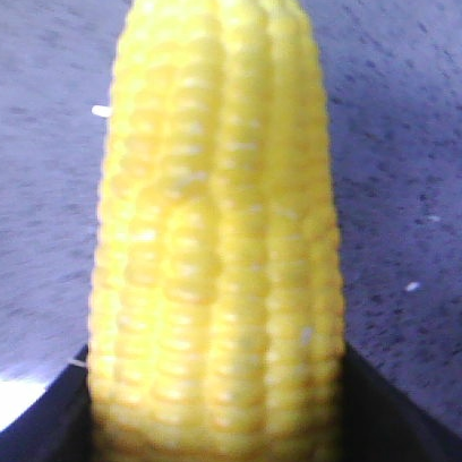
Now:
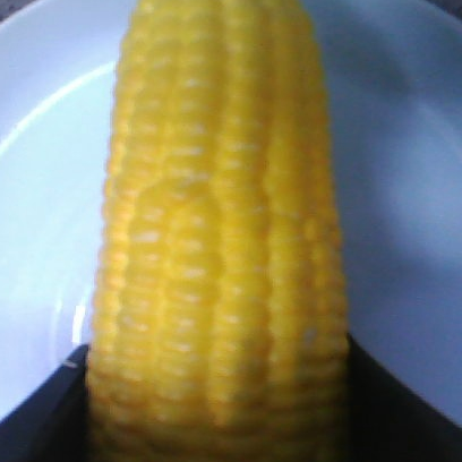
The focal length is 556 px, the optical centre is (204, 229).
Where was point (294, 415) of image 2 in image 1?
on the gripper
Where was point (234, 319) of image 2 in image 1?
moved
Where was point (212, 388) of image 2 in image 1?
moved
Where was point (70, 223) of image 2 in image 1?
out of view
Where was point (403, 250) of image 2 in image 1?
out of view
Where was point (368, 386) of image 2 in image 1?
on the gripper
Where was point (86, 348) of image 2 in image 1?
on the gripper
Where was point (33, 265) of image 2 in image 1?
out of view
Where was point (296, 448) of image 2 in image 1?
on the gripper
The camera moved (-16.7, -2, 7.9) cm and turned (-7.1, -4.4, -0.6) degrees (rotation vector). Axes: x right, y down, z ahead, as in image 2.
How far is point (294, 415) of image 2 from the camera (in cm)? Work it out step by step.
Match in image 1: it moves with the camera, so can't triangulate
Depth by eye ≈ 9.0 cm
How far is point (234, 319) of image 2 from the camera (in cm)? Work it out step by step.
Match in image 1: it moved, so can't triangulate
Depth by eye ≈ 8.7 cm
